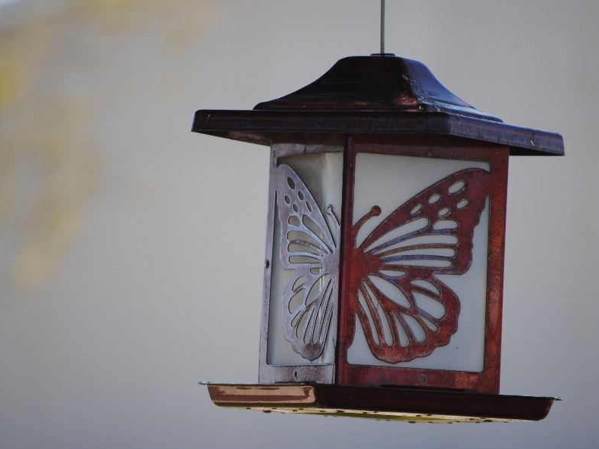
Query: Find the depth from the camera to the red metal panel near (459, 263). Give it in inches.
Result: 40.3 in
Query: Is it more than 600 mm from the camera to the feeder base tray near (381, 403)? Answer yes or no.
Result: Yes
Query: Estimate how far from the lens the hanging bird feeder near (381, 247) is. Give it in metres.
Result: 1.007 m
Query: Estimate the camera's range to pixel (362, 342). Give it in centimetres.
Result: 99.6 cm
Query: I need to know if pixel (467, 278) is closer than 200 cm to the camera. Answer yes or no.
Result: Yes
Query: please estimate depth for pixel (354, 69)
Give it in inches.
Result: 40.4 in
